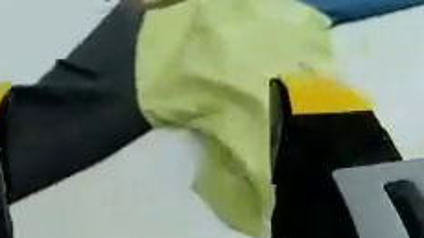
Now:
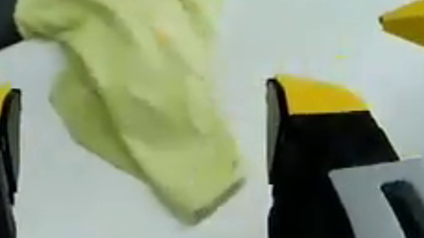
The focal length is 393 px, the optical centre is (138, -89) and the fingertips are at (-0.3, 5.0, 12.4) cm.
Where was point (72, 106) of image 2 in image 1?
[219, 192]
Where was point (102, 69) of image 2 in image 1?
[252, 157]
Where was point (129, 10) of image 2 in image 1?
[255, 86]
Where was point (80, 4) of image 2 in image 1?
[209, 89]
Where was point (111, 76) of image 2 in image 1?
[260, 162]
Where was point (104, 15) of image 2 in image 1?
[241, 102]
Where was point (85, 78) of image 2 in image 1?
[231, 165]
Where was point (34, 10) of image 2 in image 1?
[158, 97]
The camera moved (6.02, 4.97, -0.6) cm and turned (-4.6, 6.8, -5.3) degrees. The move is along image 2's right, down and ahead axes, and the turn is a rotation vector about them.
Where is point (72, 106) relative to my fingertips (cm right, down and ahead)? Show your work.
Same point in image 1: (219, 192)
Lens distortion: too large to triangulate
Depth by eye: about 25.2 cm
Right of the camera: about -4.7 cm
Down from the camera: about 13.8 cm
From the fingertips = (right, down, depth) - fingertips = (-4.7, 13.8, 25.2) - (-0.3, 5.0, 12.4) = (-4.4, 8.8, 12.8) cm
If I closed now, would that point be between the fingertips? no
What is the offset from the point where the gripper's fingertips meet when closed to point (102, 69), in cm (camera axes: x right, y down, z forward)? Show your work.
Same point in image 1: (252, 157)
Lens distortion: too large to triangulate
Depth by eye: about 25.5 cm
Right of the camera: about -2.5 cm
Down from the camera: about 10.9 cm
From the fingertips = (right, down, depth) - fingertips = (-2.5, 10.9, 25.5) - (-0.3, 5.0, 12.4) = (-2.2, 5.9, 13.1) cm
If I closed now, would that point be between the fingertips? no
